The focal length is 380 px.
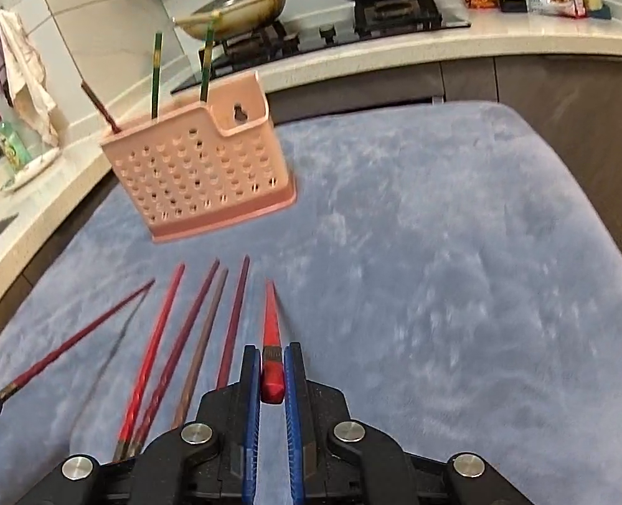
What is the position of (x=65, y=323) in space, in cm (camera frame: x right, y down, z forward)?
(-27.9, 8.1, 37.2)

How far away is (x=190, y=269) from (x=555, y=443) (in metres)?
0.36

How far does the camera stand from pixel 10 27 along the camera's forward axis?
2.118ft

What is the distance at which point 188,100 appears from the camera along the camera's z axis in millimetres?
395

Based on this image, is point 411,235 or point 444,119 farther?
point 444,119

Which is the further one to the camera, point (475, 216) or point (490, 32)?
point (490, 32)

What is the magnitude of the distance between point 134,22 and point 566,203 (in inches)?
49.33

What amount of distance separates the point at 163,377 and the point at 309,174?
0.994 feet

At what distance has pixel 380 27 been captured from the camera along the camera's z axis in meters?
0.83

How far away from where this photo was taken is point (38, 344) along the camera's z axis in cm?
35.6

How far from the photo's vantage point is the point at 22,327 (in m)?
0.39

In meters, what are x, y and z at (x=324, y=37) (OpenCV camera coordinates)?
(0.042, -0.509, 0.817)

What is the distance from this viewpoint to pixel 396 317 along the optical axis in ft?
0.92

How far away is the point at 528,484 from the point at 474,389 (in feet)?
0.24

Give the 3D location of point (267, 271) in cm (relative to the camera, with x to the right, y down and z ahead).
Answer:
(-4.0, 1.8, 35.6)

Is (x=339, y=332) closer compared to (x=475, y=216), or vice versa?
(x=339, y=332)

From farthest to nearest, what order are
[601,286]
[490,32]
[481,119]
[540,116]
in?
[540,116] → [490,32] → [481,119] → [601,286]

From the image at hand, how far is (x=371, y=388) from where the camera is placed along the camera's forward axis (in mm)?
242

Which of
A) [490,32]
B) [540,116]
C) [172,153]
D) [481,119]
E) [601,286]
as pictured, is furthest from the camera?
[540,116]

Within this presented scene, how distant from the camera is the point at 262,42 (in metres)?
0.98

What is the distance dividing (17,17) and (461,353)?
1168mm

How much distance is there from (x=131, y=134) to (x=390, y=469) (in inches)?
15.17

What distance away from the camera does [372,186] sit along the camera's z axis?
1.381 feet
